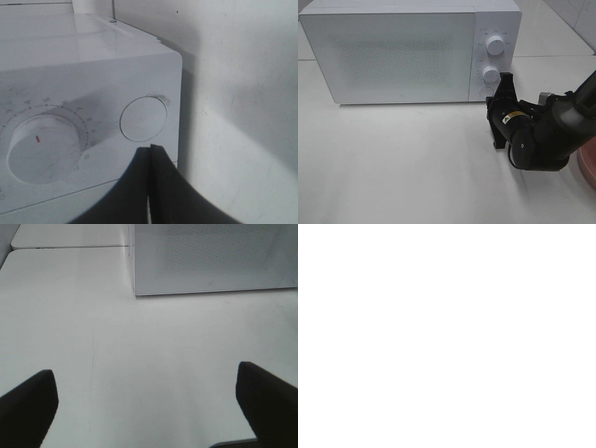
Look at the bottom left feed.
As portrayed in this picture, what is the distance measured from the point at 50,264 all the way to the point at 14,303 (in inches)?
4.38

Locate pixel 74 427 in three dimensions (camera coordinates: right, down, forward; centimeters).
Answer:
(-8.3, 9.6, 30.7)

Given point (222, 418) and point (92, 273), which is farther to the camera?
point (92, 273)

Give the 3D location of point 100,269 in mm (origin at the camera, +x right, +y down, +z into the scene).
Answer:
(-90, -121, 502)

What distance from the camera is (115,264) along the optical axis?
0.52 m

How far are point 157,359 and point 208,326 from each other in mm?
100

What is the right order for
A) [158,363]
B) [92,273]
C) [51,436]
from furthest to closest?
1. [92,273]
2. [158,363]
3. [51,436]

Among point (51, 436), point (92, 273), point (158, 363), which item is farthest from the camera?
point (92, 273)

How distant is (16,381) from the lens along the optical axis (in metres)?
0.34

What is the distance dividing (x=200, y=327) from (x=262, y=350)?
91 mm

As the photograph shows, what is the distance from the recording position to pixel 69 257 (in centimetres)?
51.9

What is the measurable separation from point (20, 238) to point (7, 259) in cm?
6.8

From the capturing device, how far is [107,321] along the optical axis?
416mm

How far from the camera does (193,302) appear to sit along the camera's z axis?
448mm

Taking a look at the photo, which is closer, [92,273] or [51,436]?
[51,436]

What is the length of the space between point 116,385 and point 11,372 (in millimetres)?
129

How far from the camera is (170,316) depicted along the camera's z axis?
0.42m

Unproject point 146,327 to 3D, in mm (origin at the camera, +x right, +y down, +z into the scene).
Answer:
(-6, -14, 413)

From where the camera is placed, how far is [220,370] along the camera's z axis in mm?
368

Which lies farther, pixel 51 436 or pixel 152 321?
pixel 152 321

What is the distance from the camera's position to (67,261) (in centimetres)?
51.0

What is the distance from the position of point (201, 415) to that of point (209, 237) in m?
0.22

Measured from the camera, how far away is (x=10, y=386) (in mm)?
335
